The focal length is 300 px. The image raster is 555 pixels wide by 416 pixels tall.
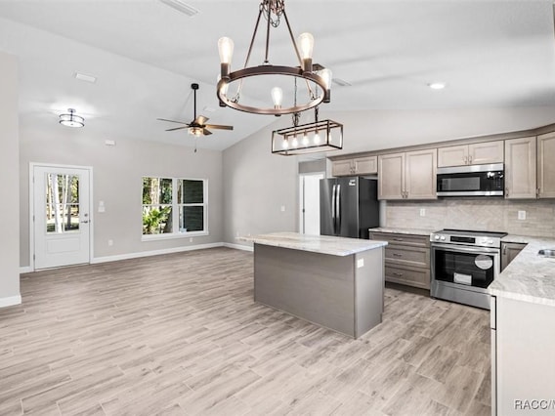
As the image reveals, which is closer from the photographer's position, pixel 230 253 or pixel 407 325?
pixel 407 325

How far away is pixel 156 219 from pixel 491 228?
6.92 metres

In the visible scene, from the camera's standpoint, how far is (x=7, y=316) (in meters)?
3.50

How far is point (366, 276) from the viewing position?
3143 mm

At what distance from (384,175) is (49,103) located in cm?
569

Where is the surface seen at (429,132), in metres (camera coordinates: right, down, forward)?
(2.39, -1.19, 4.82)

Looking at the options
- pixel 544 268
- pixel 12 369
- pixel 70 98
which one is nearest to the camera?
pixel 544 268

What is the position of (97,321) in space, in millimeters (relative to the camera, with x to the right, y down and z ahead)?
(-2033, 1282, 3403)

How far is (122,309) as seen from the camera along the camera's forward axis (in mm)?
3799

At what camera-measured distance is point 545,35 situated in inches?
92.2

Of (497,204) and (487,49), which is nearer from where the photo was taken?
(487,49)

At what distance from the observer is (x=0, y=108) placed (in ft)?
12.3

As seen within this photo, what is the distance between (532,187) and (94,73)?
6.01 m

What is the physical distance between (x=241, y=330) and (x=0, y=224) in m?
3.34

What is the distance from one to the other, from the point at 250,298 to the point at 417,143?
3537 mm

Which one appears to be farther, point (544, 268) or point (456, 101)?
point (456, 101)

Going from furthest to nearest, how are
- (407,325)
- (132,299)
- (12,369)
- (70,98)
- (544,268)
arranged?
(70,98)
(132,299)
(407,325)
(12,369)
(544,268)

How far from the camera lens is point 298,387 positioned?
2.21 metres

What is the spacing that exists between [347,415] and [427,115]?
4.45 m

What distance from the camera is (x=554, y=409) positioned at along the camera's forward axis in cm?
148

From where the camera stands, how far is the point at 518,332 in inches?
61.6

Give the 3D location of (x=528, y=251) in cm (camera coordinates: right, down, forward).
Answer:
(218, 38, 268)

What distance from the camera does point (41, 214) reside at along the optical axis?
231 inches
